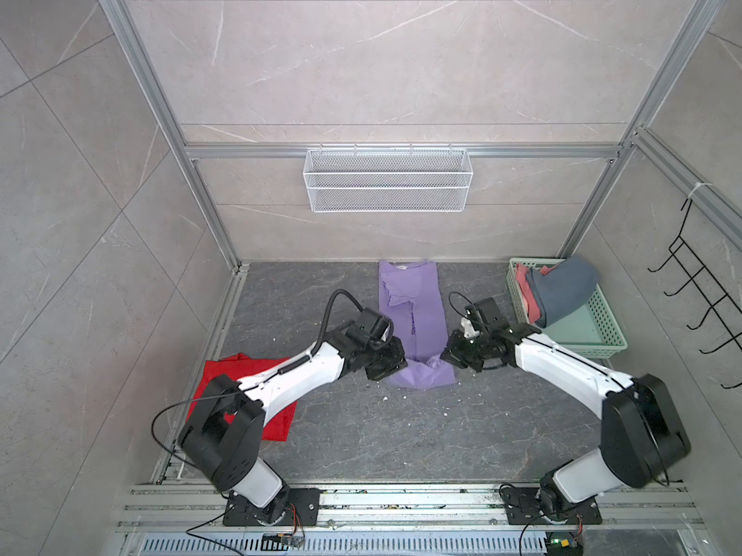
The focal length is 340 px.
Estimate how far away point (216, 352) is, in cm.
101.9
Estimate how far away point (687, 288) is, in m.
0.767
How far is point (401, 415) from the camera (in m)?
0.883
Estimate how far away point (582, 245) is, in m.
1.176
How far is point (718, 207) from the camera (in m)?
0.667
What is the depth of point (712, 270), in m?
0.713
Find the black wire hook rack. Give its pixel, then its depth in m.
(719, 302), 0.689 m
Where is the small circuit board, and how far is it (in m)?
(269, 540), 0.735 m
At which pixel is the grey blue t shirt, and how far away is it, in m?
(564, 290), 1.014 m
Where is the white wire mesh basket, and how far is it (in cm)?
(406, 187), 95.0 cm
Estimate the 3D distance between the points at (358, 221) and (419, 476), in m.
0.768
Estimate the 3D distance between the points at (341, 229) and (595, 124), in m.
0.781
